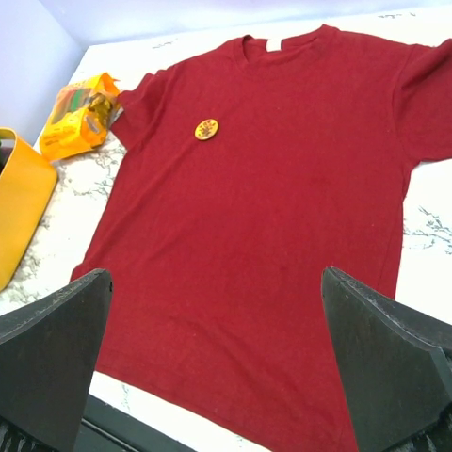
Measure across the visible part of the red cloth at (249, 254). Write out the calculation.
Actual span ≈ 62.0 cm
Edges: (181, 405), (351, 33)
Span in pixels = √((351 - 181)² + (405 - 33)²) = 409 px
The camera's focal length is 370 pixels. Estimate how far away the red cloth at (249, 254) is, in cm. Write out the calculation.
Depth = focal length × actual span / span in pixels = 370 × 62.0 / 409 = 56.1 cm
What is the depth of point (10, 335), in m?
0.082
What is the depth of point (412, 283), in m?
0.424
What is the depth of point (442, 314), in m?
0.401
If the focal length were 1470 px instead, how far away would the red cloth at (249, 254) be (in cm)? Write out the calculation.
Depth = focal length × actual span / span in pixels = 1470 × 62.0 / 409 = 222.8 cm
